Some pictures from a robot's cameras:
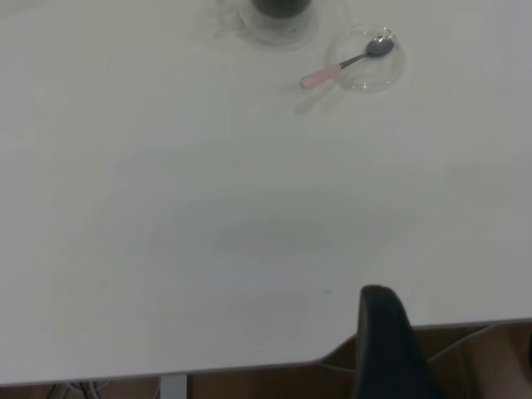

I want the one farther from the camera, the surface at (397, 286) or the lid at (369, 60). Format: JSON {"estimate": "lid at (369, 60)"}
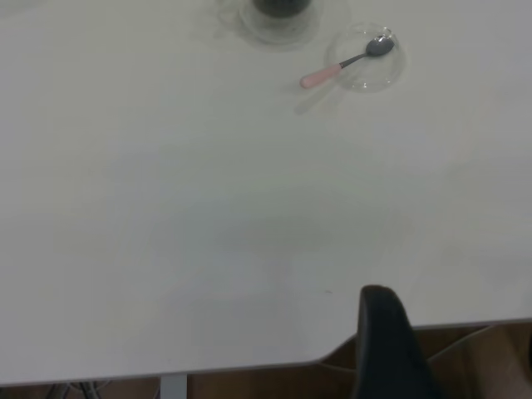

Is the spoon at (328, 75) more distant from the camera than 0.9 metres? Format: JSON {"estimate": false}
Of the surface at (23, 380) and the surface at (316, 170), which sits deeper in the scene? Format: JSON {"estimate": "surface at (316, 170)"}
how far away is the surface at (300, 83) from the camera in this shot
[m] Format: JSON {"estimate_m": 0.576}
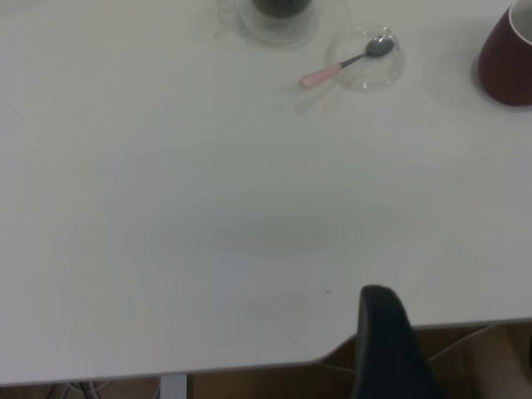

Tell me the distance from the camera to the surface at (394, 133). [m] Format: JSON {"estimate_m": 0.545}
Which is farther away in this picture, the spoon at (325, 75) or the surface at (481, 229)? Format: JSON {"estimate": "spoon at (325, 75)"}
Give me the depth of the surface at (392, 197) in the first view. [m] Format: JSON {"estimate_m": 0.513}
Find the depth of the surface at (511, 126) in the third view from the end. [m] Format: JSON {"estimate_m": 0.543}
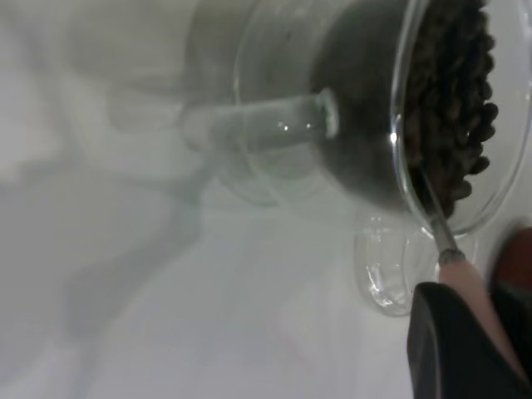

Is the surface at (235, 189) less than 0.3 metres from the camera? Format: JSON {"estimate": true}
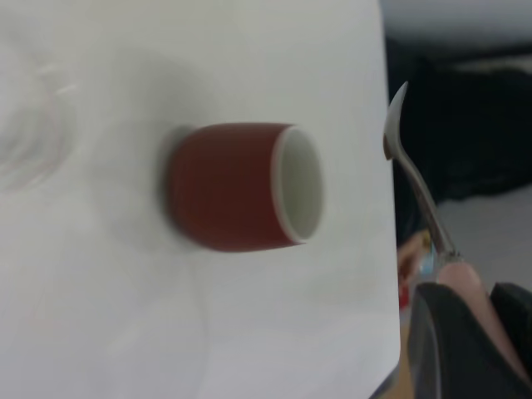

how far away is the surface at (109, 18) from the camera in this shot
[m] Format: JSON {"estimate_m": 0.319}
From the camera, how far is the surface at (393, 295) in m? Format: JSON {"estimate_m": 0.831}
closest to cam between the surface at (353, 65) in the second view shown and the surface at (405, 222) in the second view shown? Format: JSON {"estimate": "surface at (405, 222) in the second view shown"}
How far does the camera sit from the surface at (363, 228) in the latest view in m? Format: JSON {"estimate_m": 0.712}
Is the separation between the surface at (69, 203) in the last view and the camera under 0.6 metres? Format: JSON {"estimate": true}
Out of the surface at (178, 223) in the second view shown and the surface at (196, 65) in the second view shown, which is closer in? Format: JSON {"estimate": "surface at (178, 223) in the second view shown"}
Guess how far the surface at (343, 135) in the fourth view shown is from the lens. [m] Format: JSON {"estimate_m": 0.145}
